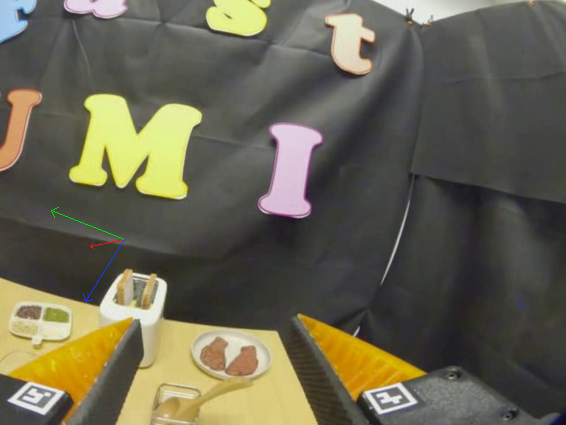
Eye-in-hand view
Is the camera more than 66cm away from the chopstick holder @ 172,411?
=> No.
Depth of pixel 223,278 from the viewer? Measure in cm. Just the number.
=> 87.6
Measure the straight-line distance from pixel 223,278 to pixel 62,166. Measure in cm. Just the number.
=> 61.8
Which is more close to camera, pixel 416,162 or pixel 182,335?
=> pixel 182,335
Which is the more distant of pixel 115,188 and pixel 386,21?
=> pixel 386,21
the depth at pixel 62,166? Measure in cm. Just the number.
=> 68.1
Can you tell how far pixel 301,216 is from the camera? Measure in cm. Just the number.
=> 89.4
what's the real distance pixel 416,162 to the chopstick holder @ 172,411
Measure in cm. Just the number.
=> 105.7
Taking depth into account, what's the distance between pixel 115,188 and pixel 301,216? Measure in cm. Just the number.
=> 55.4
